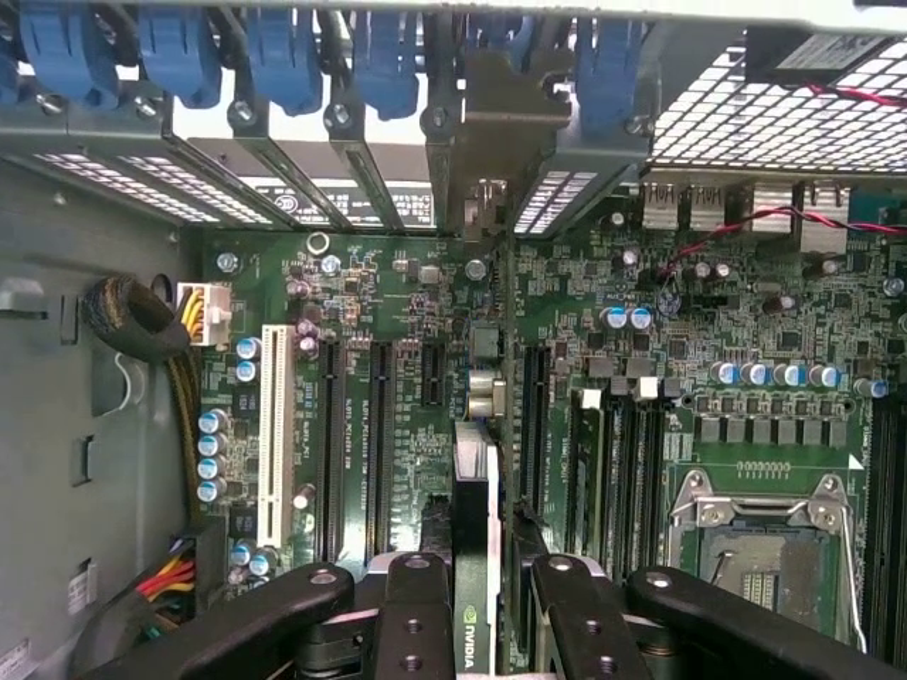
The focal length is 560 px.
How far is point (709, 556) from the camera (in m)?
0.23
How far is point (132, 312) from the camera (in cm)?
16.9
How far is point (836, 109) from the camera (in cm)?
13.8
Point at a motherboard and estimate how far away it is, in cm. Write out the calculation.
Pixel: (672, 400)
Edges: (205, 373), (877, 428)
Size in pixels = sqrt((877 - 205)^2 + (428 - 373)^2) = 674 px
Actual size: about 27.6 cm
Depth = focal length * actual size / size in pixels = 560 * 27.6 / 674 = 22.9 cm
